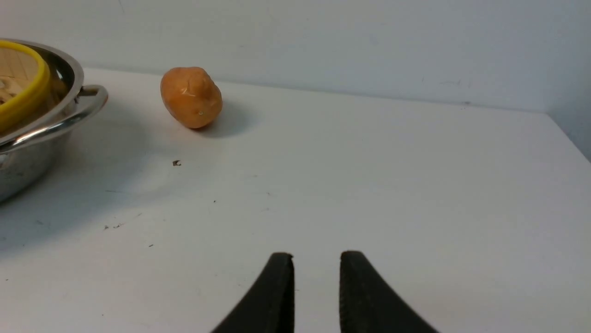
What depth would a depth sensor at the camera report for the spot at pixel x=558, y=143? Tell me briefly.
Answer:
I'd say 0.50 m.
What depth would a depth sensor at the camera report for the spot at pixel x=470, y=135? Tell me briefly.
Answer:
I'd say 0.50 m.
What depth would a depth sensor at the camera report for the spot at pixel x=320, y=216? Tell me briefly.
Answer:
I'd say 0.37 m.
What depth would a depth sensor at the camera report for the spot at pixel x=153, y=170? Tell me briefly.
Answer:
I'd say 0.41 m.
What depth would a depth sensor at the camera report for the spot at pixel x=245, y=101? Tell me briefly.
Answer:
I'd say 0.54 m.
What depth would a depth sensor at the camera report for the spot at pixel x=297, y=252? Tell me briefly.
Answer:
I'd say 0.33 m.
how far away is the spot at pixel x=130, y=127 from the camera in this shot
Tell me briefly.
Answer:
Roughly 0.47 m from the viewpoint.
